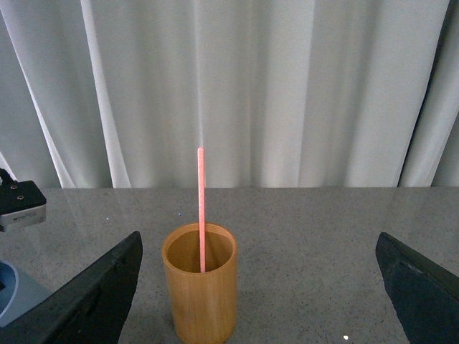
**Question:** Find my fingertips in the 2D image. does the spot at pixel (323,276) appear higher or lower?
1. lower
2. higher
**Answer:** 1.

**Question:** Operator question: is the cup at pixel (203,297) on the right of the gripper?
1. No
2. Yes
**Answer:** 1.

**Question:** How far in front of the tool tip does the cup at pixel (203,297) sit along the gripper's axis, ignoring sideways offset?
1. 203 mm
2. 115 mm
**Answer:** 2.

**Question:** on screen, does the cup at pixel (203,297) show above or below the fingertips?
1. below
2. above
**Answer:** 1.

